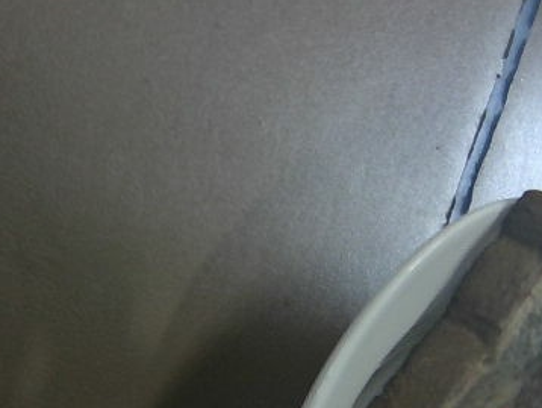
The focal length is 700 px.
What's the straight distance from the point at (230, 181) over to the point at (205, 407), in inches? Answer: 2.2in
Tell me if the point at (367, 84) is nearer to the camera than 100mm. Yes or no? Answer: no
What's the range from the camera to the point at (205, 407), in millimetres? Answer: 170mm
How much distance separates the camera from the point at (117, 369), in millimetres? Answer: 151mm
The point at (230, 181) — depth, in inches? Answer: 6.6in
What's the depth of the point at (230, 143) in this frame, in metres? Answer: 0.168m
